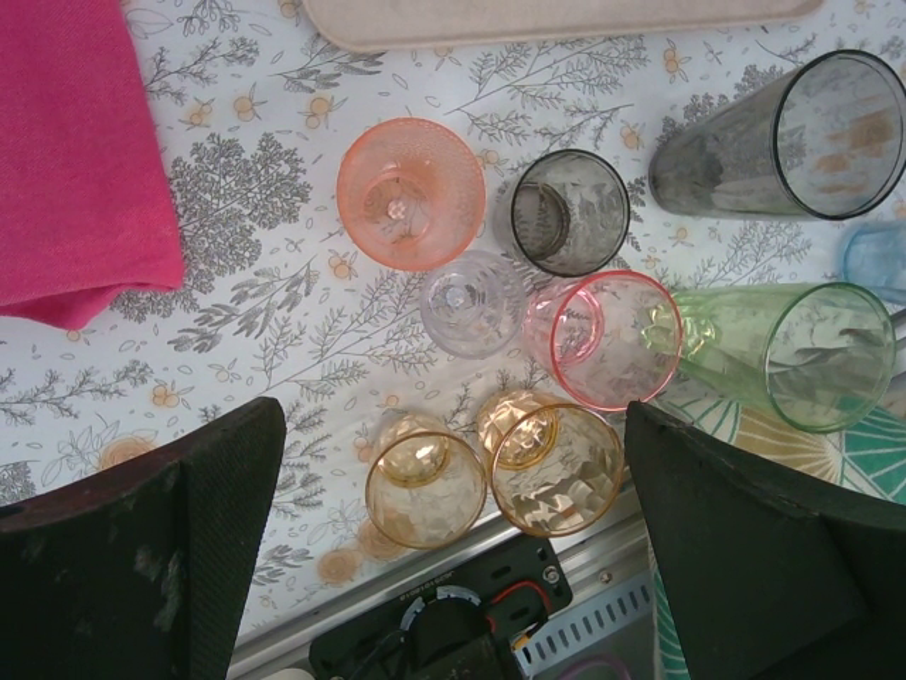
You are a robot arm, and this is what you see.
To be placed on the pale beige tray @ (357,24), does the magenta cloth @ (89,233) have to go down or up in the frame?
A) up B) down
A
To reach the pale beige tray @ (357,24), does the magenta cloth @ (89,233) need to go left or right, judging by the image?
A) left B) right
B
